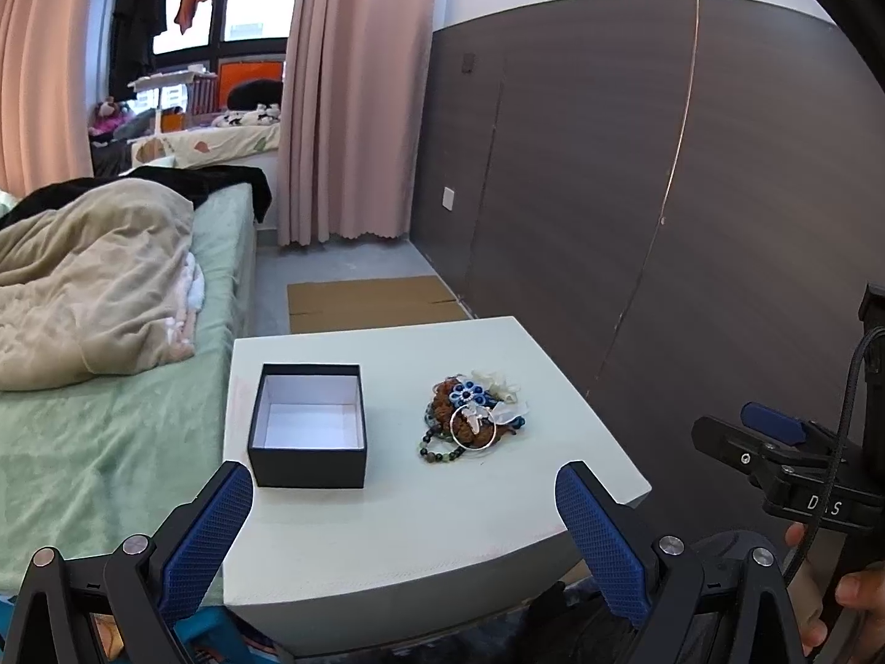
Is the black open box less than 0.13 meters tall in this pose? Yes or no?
yes
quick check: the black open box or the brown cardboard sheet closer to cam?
the black open box
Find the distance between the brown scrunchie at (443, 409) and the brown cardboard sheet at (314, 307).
roughly 1.11 meters
